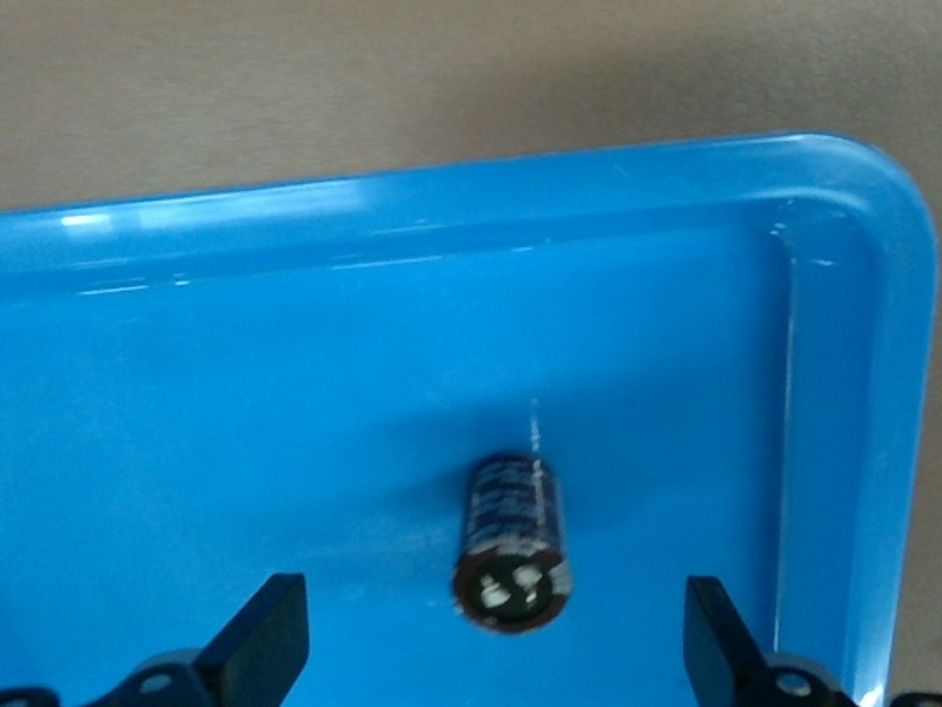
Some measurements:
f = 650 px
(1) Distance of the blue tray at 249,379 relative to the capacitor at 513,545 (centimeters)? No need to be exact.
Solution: 9
